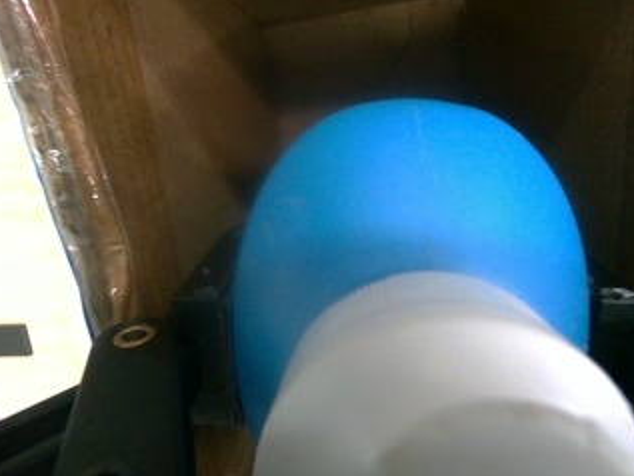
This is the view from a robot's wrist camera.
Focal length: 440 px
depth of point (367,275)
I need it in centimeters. ~7.2 centimeters.
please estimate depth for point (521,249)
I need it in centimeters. ~7.4 centimeters.
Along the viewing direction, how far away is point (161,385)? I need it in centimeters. ~6.7 centimeters.
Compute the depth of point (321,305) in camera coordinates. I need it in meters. ~0.074 meters.
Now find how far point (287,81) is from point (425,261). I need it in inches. ~6.5 inches.
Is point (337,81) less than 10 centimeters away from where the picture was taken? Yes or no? No.
